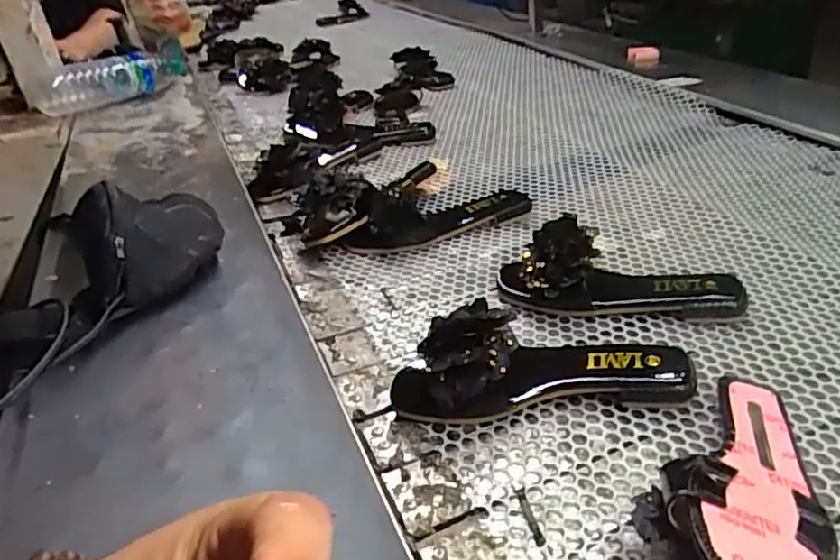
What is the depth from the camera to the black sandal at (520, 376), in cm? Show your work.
Opposite edges: (390, 388), (692, 359)
Physical size across the line of sight ≈ 25.4 cm
Size in the image = sqrt((692 - 390)^2 + (388 - 359)^2) = 303 px
Focal length ≈ 640 px
Depth = focal length * physical size / size in the image = 640 * 25.4 / 303 = 53.7 cm
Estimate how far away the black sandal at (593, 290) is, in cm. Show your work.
Opposite edges: (499, 270), (749, 299)
Physical size across the line of sight ≈ 25.7 cm
Size in the image = sqrt((749 - 499)^2 + (299 - 270)^2) = 252 px
Depth = focal length * physical size / size in the image = 640 * 25.7 / 252 = 65.3 cm
